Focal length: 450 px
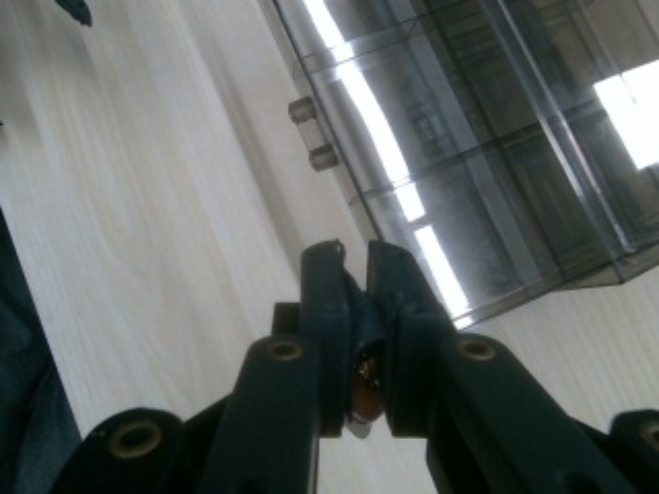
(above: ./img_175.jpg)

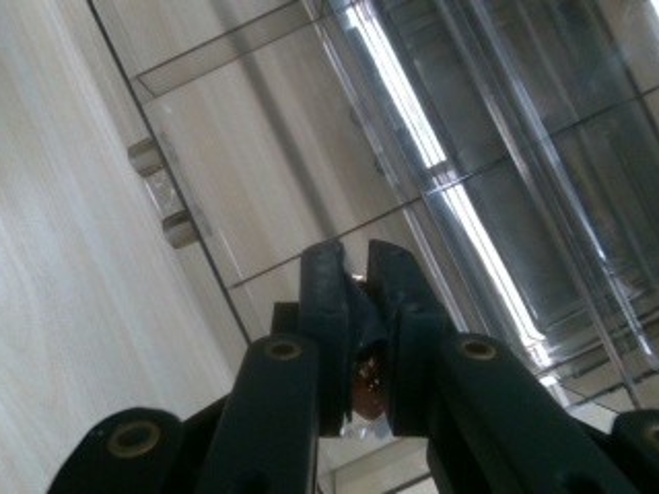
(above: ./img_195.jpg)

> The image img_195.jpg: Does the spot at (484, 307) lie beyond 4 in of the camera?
Yes.
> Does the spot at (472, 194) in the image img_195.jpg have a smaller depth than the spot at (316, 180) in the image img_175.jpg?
Yes.
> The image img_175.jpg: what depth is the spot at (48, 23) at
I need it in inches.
Roughly 10.8 in.
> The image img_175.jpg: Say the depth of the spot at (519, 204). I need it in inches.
Roughly 9.2 in.
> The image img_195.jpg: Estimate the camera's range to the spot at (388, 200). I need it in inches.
Roughly 8.9 in.
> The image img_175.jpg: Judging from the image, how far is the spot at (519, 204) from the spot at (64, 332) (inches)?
Roughly 10.2 in.
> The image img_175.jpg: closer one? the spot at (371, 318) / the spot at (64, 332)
The spot at (371, 318).
